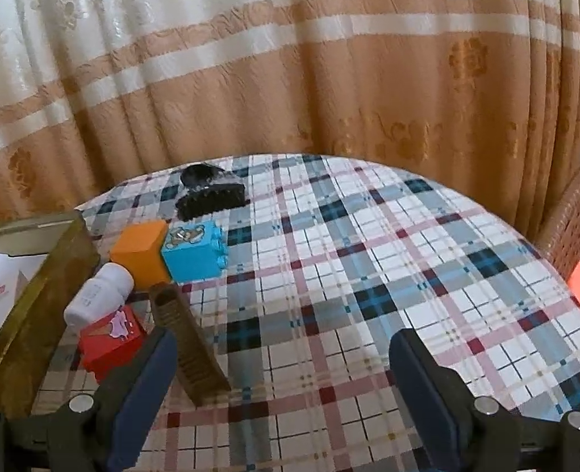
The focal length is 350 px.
**The spot at (359, 352) is how far from the camera? Answer in meters.**
0.179 m

**The spot at (126, 193) is how far from the camera? Answer in meters.**
0.390 m

**The spot at (473, 54) is how far from the camera? Answer in meters.**
0.495 m

**The spot at (159, 316) is how far from the camera? Answer in meters.**
0.210 m

**The spot at (190, 394) is how far from the camera? Answer in meters.**
0.161 m

**The spot at (442, 343) is how far from the camera? Answer in meters.**
0.168 m

**How far away from the viewer does the spot at (503, 345) sit? Answer in meters.**
0.154 m

